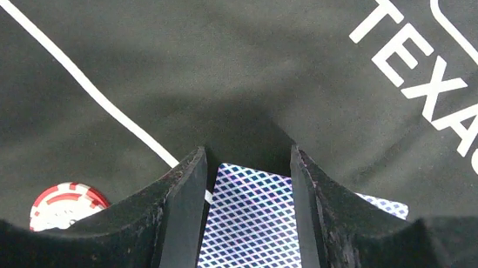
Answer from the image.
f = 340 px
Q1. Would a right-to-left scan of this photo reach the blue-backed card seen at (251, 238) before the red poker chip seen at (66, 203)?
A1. Yes.

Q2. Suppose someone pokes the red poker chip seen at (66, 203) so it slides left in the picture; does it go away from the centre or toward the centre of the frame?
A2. Away from the centre.

